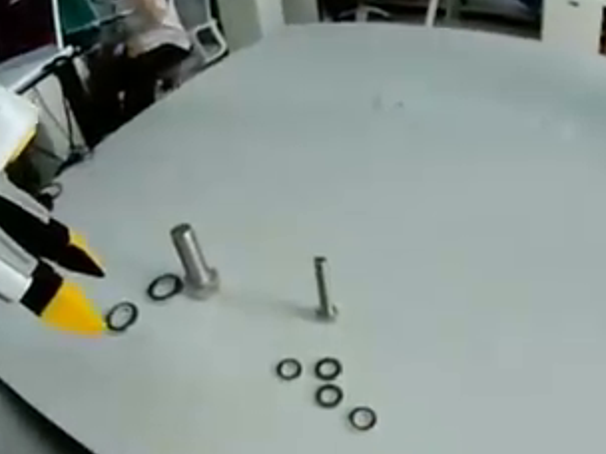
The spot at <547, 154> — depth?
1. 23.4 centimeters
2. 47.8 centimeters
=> 2
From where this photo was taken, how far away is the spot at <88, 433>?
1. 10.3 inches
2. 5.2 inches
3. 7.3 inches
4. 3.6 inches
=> 1
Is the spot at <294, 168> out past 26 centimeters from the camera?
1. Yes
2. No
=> 1
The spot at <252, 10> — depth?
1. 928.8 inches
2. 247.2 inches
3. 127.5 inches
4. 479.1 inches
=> 3
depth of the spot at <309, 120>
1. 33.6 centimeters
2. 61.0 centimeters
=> 2
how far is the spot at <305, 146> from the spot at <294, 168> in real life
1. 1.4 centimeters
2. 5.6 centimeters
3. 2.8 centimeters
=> 2
